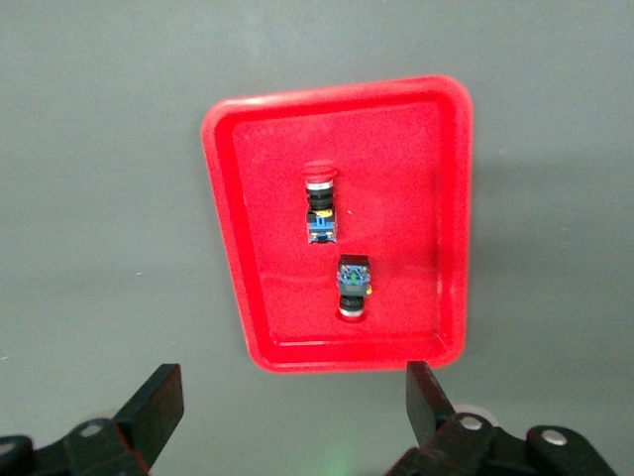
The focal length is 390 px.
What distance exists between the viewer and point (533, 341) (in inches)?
18.70

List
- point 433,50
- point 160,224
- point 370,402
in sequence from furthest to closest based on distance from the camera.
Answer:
point 370,402, point 160,224, point 433,50

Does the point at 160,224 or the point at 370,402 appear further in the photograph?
the point at 370,402

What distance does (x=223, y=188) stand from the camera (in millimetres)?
409

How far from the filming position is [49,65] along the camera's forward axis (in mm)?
399

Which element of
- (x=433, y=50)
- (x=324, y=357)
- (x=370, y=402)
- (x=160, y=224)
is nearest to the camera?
(x=433, y=50)

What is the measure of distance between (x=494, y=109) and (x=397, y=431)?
0.443m

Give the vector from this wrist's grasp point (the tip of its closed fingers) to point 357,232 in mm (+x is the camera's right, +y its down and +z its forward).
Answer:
(53, -73, 277)

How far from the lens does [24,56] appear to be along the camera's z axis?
0.398 m

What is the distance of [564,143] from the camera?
38.7 cm

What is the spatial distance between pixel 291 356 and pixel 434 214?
0.253 m

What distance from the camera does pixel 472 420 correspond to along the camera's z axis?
0.104 m

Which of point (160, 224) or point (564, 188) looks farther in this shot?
point (160, 224)

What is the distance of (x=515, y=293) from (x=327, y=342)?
0.238 meters

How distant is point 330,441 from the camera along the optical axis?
568 mm

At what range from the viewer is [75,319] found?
521 millimetres

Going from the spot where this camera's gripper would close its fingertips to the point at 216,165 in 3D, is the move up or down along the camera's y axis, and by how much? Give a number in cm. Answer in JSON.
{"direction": "up", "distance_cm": 14.3}

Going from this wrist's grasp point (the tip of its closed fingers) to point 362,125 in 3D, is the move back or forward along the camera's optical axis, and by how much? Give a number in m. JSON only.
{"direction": "forward", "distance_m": 0.231}

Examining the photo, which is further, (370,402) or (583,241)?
(370,402)

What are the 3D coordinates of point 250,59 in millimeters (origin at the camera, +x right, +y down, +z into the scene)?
(-70, -182, 381)

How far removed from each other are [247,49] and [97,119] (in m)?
0.184

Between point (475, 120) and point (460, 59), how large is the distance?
0.060 metres

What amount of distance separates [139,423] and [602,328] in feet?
1.732

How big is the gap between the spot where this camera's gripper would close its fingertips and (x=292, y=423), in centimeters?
44.7

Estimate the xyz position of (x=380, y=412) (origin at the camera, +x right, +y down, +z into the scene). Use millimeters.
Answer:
(85, 239, 538)

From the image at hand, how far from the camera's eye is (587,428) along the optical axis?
519 millimetres

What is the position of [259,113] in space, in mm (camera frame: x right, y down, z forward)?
(-62, -131, 391)
